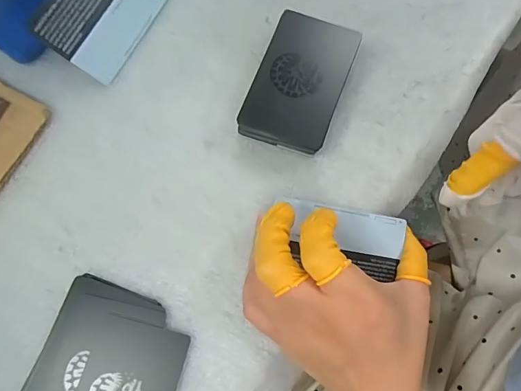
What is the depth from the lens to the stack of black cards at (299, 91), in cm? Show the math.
Edges: (322, 20), (275, 145)
Real size parallel to the image plane ≈ 8.8 cm
Apparent size = sqrt((322 - 275)^2 + (145 - 20)^2) = 134 px
Focal length ≈ 400 px
Depth = focal length * real size / apparent size = 400 * 8.8 / 134 = 26.3 cm
